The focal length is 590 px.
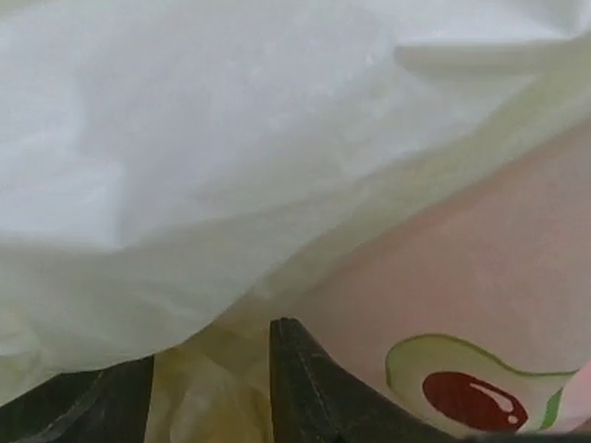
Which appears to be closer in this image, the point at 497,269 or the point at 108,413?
the point at 108,413

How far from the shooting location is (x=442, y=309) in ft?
0.479

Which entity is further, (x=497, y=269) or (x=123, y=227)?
(x=497, y=269)

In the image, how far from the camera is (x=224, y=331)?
0.154 meters

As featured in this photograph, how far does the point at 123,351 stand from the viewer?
114 millimetres

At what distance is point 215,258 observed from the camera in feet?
0.415

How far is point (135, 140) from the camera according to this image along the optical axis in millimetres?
128

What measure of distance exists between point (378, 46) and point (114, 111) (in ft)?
0.196

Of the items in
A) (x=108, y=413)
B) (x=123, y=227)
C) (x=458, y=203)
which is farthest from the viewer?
(x=458, y=203)

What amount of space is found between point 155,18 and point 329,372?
0.298ft

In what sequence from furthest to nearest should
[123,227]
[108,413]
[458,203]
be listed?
[458,203], [123,227], [108,413]

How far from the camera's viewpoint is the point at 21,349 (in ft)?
0.417

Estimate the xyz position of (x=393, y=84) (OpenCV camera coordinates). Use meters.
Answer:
(0.020, -0.028, 0.124)

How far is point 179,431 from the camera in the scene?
0.150m

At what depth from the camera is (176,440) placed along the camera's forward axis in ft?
0.492

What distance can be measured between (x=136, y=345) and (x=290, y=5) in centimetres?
8.2

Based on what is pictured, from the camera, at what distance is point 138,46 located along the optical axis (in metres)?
0.137

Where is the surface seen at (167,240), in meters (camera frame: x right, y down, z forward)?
(-0.027, 0.004, 0.120)

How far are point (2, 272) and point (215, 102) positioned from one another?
6.0cm

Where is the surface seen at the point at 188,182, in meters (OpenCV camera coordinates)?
(-0.022, -0.008, 0.120)

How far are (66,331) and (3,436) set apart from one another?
0.186 ft

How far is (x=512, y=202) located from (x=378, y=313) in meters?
0.041
